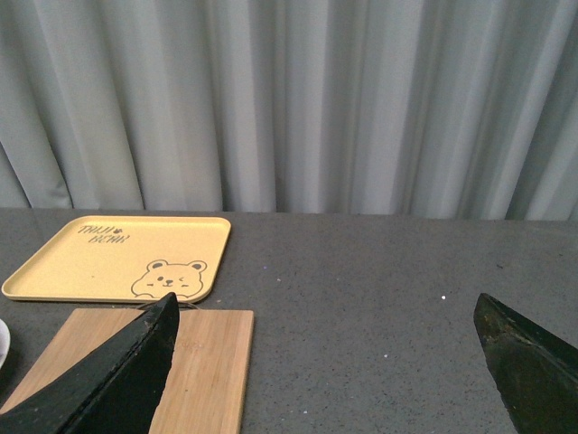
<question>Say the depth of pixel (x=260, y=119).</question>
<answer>Around 25.9 inches</answer>
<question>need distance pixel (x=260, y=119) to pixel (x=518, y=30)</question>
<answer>Around 17.8 inches</answer>
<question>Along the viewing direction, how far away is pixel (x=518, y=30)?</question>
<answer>Around 22.9 inches</answer>
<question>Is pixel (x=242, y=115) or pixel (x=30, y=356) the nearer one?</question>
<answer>Pixel (x=30, y=356)</answer>
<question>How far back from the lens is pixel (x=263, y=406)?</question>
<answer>Around 14.7 inches</answer>
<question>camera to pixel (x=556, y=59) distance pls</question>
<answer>Around 22.6 inches</answer>
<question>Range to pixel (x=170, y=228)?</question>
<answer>Around 26.9 inches</answer>
